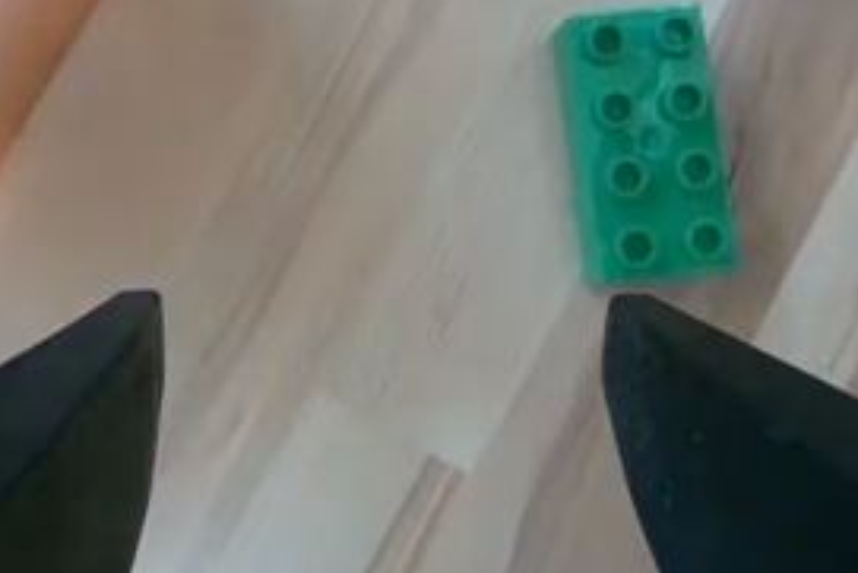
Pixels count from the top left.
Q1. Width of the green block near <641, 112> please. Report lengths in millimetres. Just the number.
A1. 34

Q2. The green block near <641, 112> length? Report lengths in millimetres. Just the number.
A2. 62

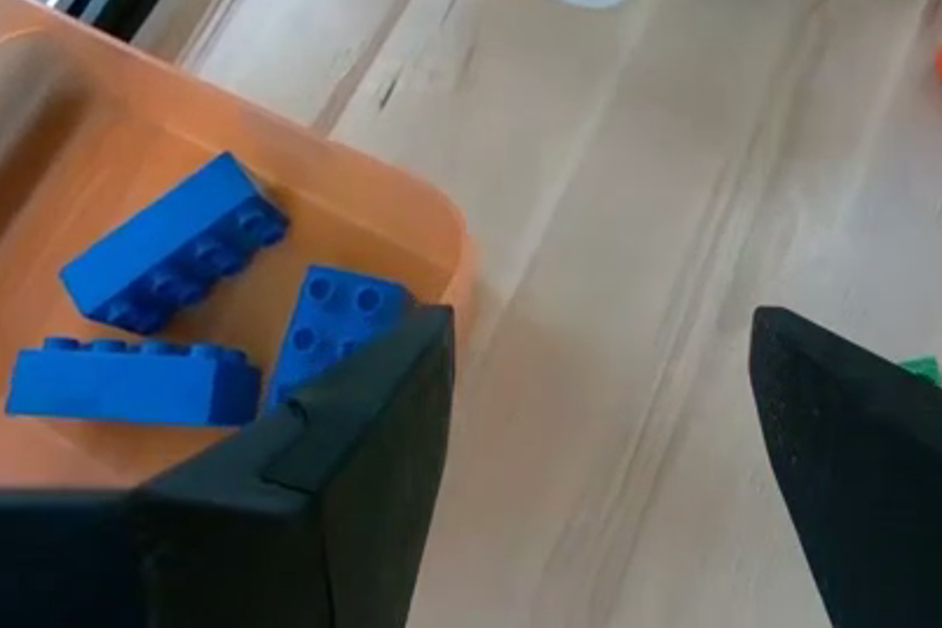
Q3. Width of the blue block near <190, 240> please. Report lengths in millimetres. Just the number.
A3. 34

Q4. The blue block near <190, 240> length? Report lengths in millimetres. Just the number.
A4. 63

